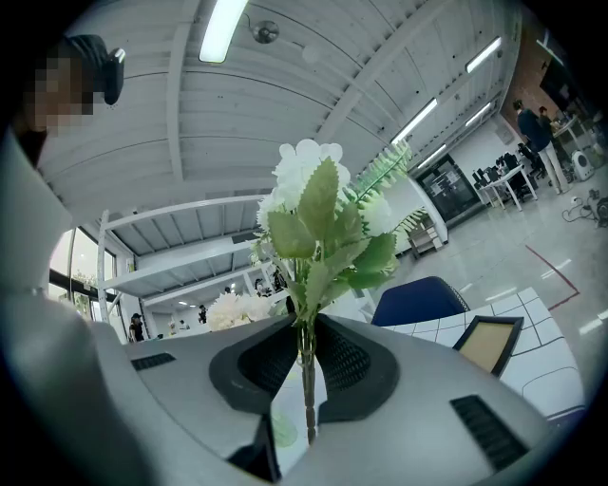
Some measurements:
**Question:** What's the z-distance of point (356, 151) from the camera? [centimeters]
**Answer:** roughly 266.7 cm

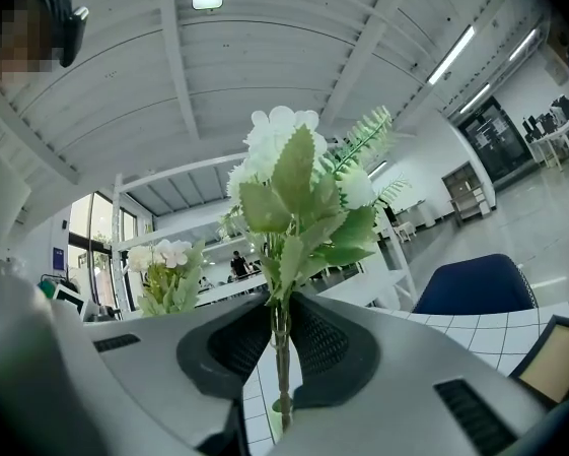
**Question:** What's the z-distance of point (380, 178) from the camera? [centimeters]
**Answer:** roughly 436.6 cm

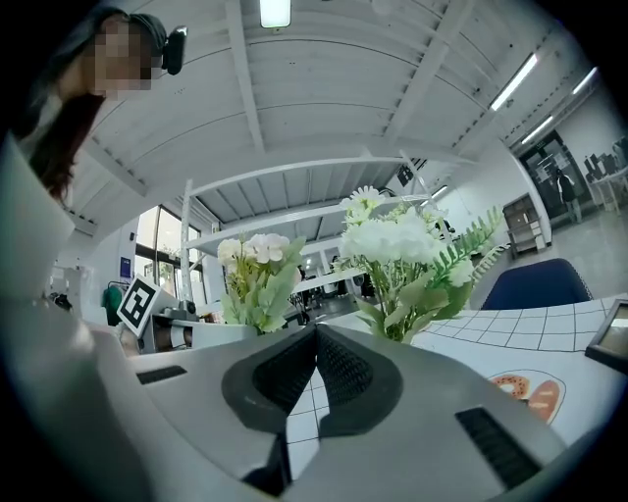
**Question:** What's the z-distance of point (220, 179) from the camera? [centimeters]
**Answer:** roughly 170.4 cm

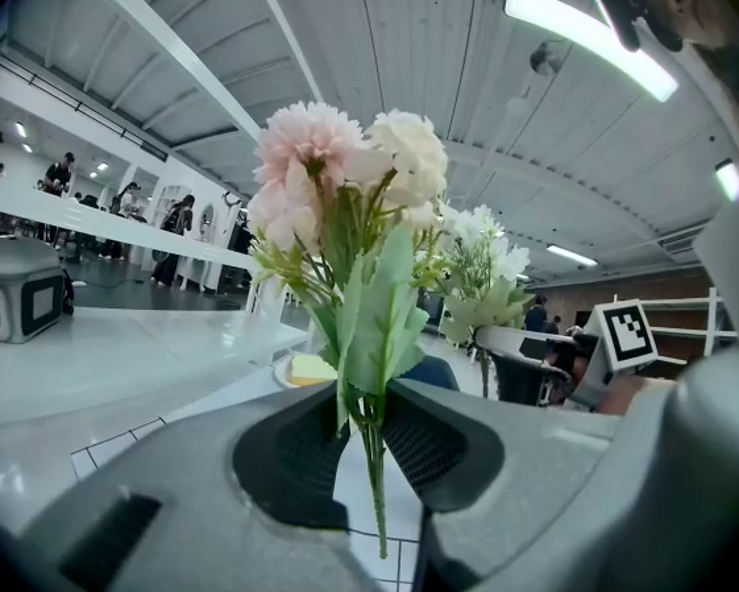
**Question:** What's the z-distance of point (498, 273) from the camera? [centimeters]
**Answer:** roughly 23.5 cm

